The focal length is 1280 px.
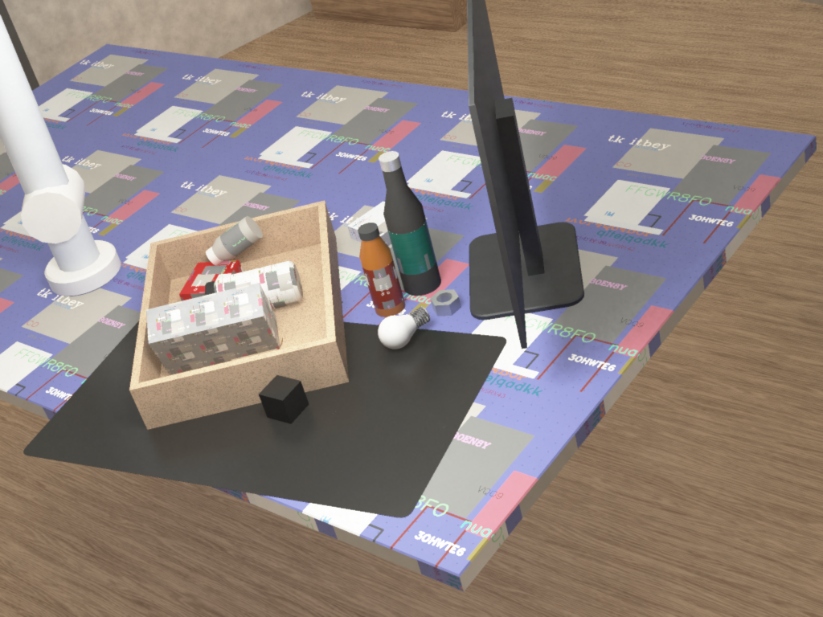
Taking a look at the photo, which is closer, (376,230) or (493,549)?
(493,549)

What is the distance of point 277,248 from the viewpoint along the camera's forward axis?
214.2 centimetres

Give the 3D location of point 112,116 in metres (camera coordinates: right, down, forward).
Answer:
(-0.651, -0.417, 2.772)

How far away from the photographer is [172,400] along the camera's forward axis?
181.5 centimetres

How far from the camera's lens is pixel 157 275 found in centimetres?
206.8

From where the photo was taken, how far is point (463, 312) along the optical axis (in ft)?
6.236

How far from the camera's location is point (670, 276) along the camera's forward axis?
1860 mm

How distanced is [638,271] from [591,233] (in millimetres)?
136

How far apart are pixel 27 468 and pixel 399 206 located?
1697mm

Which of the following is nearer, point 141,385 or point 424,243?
point 141,385

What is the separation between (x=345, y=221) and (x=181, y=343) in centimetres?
44.6

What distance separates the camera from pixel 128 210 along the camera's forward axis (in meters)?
2.404

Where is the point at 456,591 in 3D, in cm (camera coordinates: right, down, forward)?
(9.1, 56.6, 254.7)

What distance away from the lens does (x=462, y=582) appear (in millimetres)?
1492

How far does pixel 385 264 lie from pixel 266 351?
0.736 feet

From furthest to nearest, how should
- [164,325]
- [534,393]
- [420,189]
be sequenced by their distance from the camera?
[420,189] > [164,325] > [534,393]

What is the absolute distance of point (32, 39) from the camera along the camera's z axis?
4580mm
